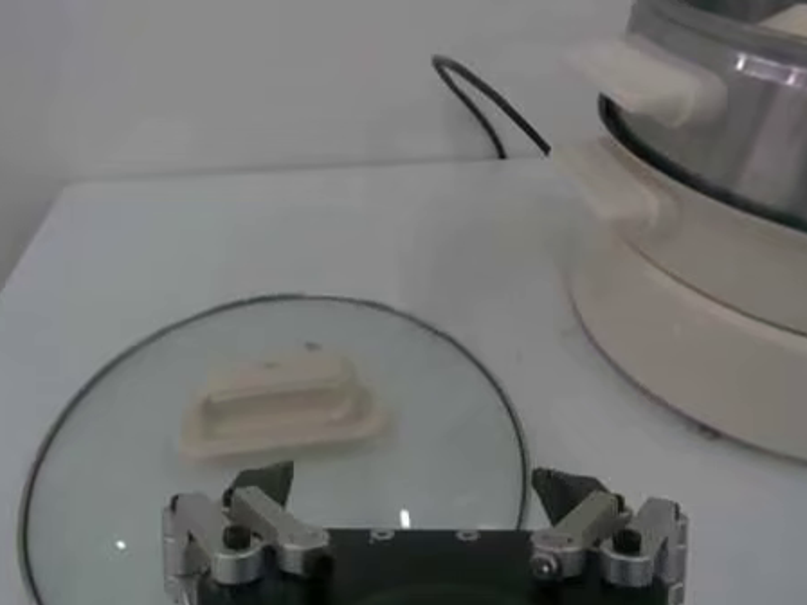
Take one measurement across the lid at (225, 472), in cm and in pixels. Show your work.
Real span ≈ 29.1 cm
Edge pixels: (20, 556), (482, 369)
Span in the image = √((482 − 20)² + (556 − 369)²) = 498 px
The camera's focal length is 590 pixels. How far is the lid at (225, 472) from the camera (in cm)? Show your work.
Depth = focal length × real span ÷ span in the image = 590 × 29.1 ÷ 498 = 34.5 cm
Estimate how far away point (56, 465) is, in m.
0.34
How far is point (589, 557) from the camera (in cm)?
15.4
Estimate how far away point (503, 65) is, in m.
0.59
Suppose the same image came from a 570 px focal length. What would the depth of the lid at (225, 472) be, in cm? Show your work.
Depth = focal length × real span ÷ span in the image = 570 × 29.1 ÷ 498 = 33.3 cm
